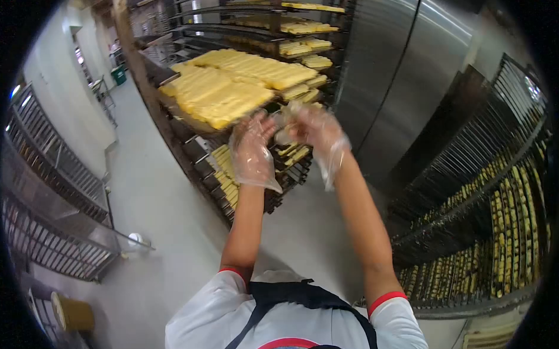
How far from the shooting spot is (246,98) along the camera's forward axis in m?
0.32

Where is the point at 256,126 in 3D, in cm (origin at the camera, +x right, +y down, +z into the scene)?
(-4.3, -9.2, 34.1)

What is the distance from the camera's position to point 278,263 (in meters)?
1.70

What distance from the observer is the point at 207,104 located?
1.032ft

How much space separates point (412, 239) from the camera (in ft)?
3.21

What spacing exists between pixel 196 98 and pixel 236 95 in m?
0.09

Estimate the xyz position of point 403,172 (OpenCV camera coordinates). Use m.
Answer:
(1.110, -0.032, 1.372)

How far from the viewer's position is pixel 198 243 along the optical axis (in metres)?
1.59

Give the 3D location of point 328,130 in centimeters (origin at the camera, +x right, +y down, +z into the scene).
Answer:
(8.6, -7.8, 30.8)

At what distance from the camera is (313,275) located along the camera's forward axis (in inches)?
65.13

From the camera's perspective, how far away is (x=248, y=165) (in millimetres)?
324

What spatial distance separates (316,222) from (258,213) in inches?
78.69

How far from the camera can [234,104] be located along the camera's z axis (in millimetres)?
312

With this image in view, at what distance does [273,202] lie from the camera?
1.34m

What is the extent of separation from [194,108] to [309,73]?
0.28 m

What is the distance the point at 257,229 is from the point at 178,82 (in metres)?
0.43
